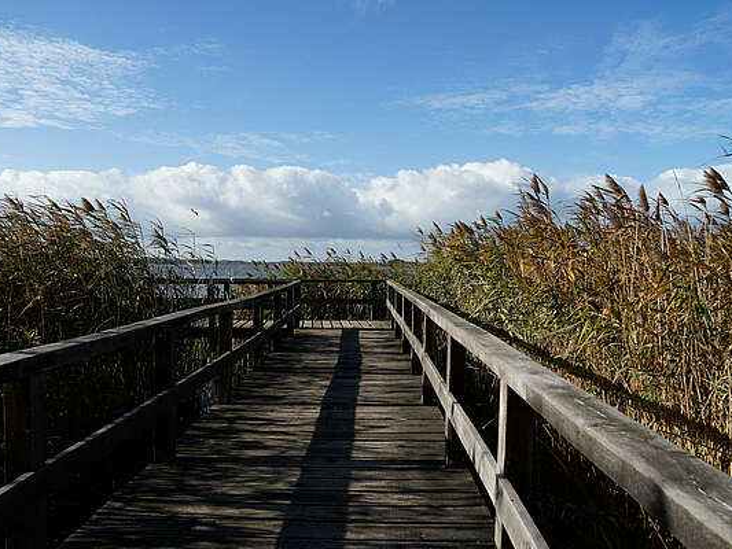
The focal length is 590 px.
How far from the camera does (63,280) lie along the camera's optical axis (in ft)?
14.9

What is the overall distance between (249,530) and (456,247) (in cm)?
499

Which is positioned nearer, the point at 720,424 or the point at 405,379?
the point at 720,424

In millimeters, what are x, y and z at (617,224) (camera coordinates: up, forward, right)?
(377, 4472, 1892)

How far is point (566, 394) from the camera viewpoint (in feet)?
5.33

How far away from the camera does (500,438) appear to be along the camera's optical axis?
2219 millimetres

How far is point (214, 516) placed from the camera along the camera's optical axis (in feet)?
9.07

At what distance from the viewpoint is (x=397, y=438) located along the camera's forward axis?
4.08 metres

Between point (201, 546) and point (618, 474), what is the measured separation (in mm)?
1907

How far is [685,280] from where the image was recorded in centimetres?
336

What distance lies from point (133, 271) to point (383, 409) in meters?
2.66

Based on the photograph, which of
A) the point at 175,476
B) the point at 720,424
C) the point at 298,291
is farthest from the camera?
the point at 298,291

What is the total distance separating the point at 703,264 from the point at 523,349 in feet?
5.04

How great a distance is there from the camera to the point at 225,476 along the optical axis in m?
3.29

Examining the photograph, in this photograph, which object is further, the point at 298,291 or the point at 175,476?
the point at 298,291

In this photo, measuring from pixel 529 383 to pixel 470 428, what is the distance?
108 cm

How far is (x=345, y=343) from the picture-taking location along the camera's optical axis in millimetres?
8878

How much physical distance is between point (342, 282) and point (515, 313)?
6.99m

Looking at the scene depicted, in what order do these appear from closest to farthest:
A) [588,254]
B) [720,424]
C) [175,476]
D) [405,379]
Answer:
[720,424] < [175,476] < [588,254] < [405,379]

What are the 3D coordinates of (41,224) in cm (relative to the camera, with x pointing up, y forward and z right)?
(45, 528, -294)

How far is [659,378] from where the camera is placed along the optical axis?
3157 mm

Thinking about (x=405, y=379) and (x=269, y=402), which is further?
(x=405, y=379)

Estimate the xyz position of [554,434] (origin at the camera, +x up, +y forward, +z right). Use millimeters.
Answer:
(-1014, 3755, 1191)
